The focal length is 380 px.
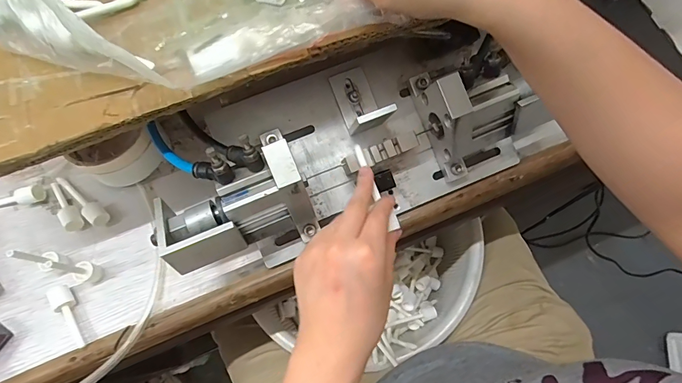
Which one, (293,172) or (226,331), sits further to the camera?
(226,331)

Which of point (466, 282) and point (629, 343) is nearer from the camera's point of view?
point (466, 282)

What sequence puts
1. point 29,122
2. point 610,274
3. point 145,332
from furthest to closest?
1. point 610,274
2. point 145,332
3. point 29,122

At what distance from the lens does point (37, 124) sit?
281 millimetres

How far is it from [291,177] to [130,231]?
0.22 meters

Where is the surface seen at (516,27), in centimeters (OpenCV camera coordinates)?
(9.8, -9.2, 21.4)

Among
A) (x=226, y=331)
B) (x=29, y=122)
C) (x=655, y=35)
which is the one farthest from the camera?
(x=226, y=331)

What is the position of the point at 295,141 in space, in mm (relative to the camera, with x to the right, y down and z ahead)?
(-45, -49, 374)

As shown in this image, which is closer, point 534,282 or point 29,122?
point 29,122

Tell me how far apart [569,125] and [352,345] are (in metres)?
0.21

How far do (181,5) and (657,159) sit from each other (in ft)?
1.17

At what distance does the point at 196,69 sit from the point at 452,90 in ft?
0.67

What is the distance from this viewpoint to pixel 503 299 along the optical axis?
0.51 m

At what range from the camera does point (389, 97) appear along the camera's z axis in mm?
385

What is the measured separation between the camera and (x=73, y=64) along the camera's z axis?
0.929 feet

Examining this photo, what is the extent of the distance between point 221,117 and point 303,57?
12.6 centimetres

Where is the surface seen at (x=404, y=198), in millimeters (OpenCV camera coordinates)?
(64, 7, 385)

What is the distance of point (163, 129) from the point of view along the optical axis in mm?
439

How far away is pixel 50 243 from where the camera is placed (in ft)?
1.29

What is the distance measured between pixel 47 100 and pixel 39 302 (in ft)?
0.69

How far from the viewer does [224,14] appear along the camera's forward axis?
0.30 meters

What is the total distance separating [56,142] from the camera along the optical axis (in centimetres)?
27.4

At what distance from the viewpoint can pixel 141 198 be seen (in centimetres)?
41.2
